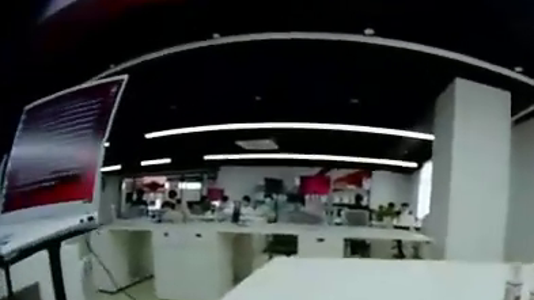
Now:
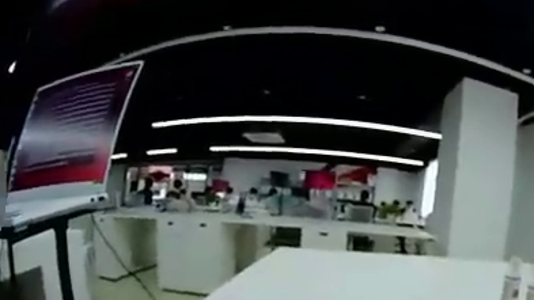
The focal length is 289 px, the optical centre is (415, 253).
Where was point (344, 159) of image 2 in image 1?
[338, 163]
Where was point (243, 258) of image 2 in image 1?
[241, 266]
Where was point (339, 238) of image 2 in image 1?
[335, 243]
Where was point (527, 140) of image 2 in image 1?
[521, 138]
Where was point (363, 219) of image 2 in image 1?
[359, 223]
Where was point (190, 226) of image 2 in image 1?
[186, 236]
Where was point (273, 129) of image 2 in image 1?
[266, 136]
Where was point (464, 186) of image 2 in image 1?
[459, 187]
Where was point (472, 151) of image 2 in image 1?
[466, 151]
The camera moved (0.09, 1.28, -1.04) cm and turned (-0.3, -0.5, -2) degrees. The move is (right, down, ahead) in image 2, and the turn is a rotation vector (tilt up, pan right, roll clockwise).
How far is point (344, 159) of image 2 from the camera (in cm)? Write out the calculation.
Match in image 1: (338, 163)
Lens distortion: too large to triangulate
Depth ≈ 516.0 cm
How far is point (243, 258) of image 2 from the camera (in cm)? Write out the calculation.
Match in image 1: (241, 266)
Lens distortion: too large to triangulate
Depth ≈ 275.2 cm
